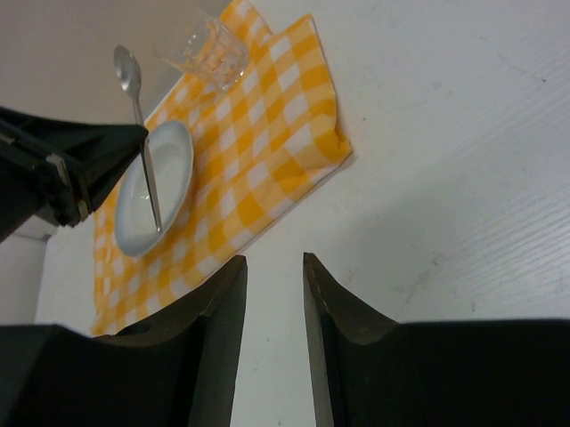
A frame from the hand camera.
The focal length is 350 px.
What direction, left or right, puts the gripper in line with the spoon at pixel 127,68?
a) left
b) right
a
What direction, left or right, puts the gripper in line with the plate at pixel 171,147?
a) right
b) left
b
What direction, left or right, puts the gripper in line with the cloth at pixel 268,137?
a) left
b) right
a
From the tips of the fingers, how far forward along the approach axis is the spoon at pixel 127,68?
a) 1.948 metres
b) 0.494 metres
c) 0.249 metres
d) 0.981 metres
c
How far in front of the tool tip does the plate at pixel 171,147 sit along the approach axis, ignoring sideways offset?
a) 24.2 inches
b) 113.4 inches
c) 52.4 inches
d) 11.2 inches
d
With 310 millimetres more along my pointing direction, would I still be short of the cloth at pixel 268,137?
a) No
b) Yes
a
